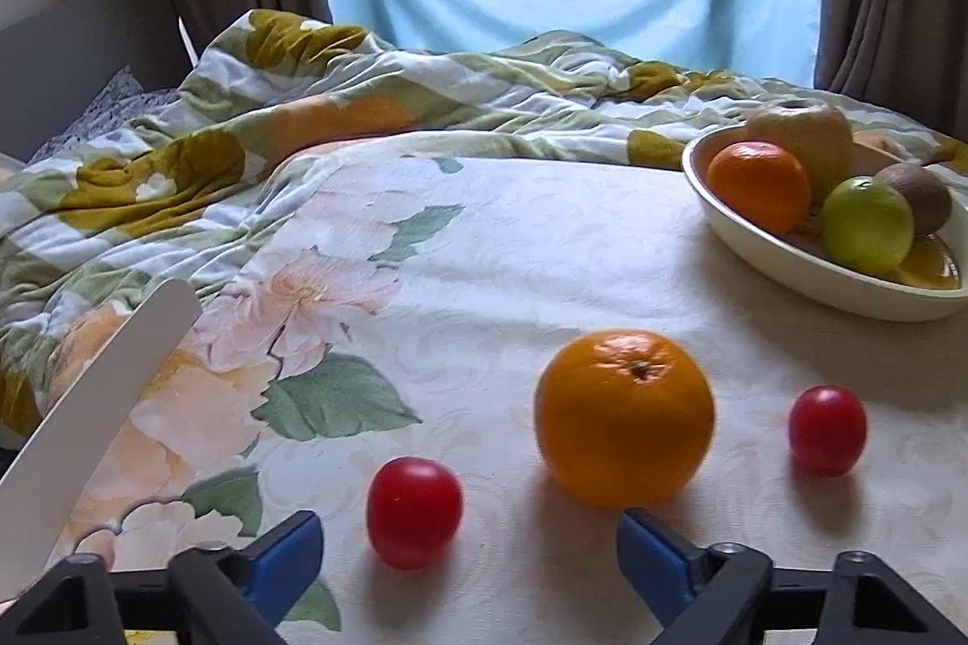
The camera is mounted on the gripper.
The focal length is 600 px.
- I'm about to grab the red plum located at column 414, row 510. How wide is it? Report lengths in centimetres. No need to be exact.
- 3 centimeters
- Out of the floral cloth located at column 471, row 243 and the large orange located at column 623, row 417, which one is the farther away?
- the floral cloth
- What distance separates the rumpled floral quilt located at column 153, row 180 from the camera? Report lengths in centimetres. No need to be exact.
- 82 centimeters
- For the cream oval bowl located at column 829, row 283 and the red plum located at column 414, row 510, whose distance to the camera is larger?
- the cream oval bowl
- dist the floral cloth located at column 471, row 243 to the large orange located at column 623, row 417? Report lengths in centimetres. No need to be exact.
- 18 centimeters
